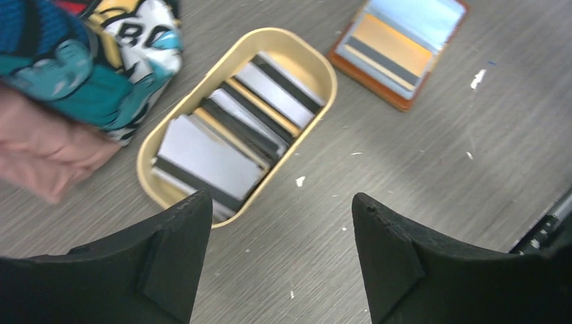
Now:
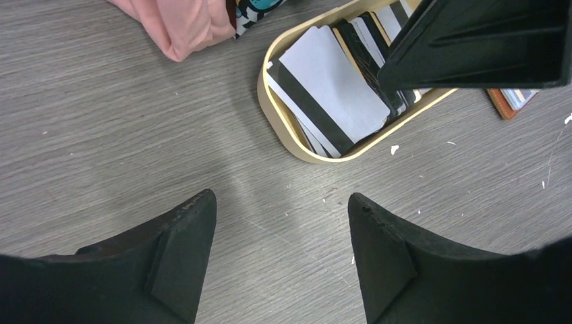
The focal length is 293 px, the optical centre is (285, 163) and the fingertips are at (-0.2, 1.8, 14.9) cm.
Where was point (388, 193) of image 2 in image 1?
[307, 223]
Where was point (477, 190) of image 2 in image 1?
[398, 187]
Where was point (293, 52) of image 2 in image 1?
[166, 144]
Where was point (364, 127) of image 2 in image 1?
[243, 184]
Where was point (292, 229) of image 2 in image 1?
[226, 285]
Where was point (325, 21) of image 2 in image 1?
[181, 110]
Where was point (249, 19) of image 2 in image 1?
[121, 135]
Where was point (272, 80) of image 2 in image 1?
[163, 171]
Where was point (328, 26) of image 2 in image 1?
[184, 114]
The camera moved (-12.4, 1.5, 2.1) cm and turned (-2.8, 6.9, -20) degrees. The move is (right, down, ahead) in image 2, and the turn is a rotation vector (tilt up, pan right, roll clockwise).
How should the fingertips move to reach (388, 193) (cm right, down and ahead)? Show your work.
Same point in image 1: (307, 223)
Lens distortion: small
Corrected for the turn = (307, 223) rotated by (2.8, -6.9, 20) degrees = (253, 206)
Shift in x = 253 − 388 = -135 px
Pixels from centre = 253 − 285 = -32 px
Depth = (focal length × move right − pixels from centre × move ahead) / shift = (293 × (-12.4) − (-32) × 2.1) / (-135) = (-3633.2 − (-67.2)) / (-135) = -3566 / (-135) = 26.4 cm
Right of the camera = (x − centre x) × depth / focal length = (388 − 285) × 26.4 / 293 = 9.3 cm
Down from the camera = (y − centre y) × depth / focal length = (193 − 163) × 26.4 / 293 = 2.7 cm
From the fingertips = (right, down, depth) − fingertips = (9.3, 2.7, 26.4) − (-0.2, 1.8, 14.9) = (9.5, 0.9, 11.5) cm
Would closing now pinch that exact spot? no
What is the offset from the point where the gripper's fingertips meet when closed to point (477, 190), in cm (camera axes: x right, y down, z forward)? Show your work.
Same point in image 1: (398, 187)
Lens distortion: small
Corrected for the turn = (398, 187) rotated by (2.8, -6.9, 20) degrees = (347, 202)
Shift in x = 347 − 477 = -130 px
Pixels from centre = 347 − 285 = 62 px
Depth = (focal length × move right − pixels from centre × move ahead) / shift = (293 × (-12.4) − 62 × 2.1) / (-130) = (-3633.2 − 130.2) / (-130) = -3763.4 / (-130) = 28.9 cm
Right of the camera ≈ 19.1 cm
Down from the camera ≈ 2.7 cm
From the fingertips = (right, down, depth) − fingertips = (19.1, 2.7, 28.9) − (-0.2, 1.8, 14.9) = (19.3, 0.9, 14.0) cm
Would closing now pinch that exact spot? no
